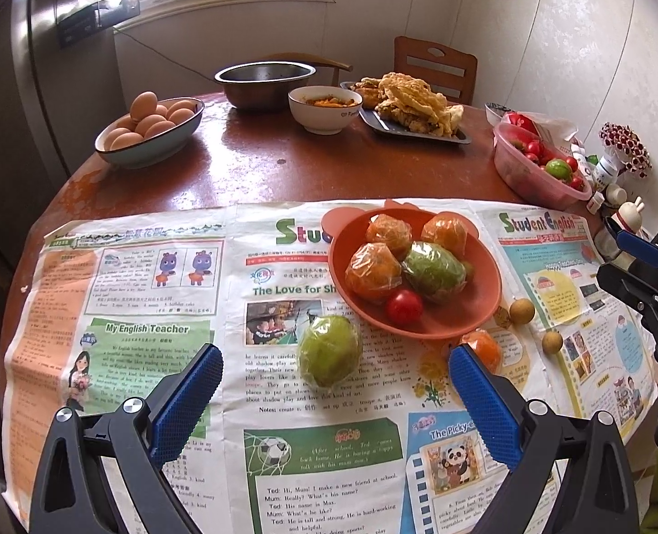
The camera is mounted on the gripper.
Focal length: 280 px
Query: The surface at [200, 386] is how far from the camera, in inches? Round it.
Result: 3in
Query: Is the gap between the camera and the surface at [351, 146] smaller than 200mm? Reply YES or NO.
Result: NO
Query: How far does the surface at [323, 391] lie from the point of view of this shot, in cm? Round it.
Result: 18cm
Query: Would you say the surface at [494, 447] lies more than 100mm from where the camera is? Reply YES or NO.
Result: NO
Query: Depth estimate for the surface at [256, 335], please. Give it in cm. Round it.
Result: 20cm
